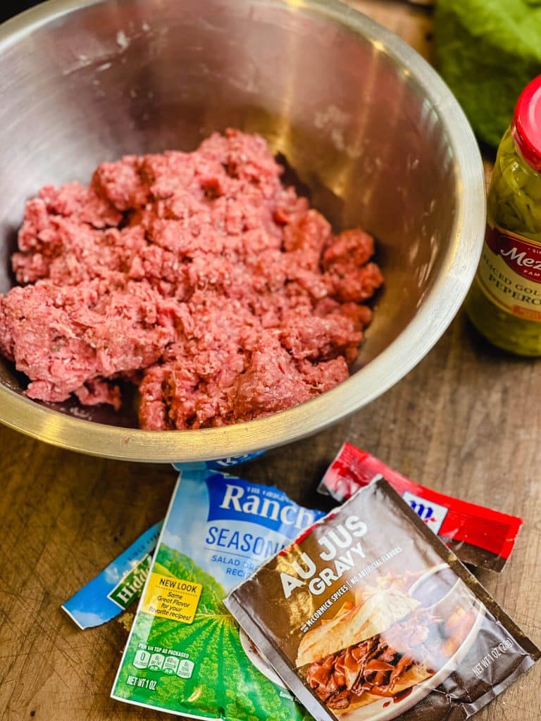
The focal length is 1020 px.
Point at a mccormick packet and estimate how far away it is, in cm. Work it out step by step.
Location: (432, 508)
Opposite edges: (333, 461), (512, 549)
Span in pixels = sqrt((512 - 333)^2 + (549 - 461)^2) = 199 px
Actual span: about 9.5 cm
Distance = focal length * actual span / span in pixels = 1020 * 9.5 / 199 = 48.7 cm
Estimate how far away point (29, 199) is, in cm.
54.0
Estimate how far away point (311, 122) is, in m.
0.555
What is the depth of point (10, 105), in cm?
51.6
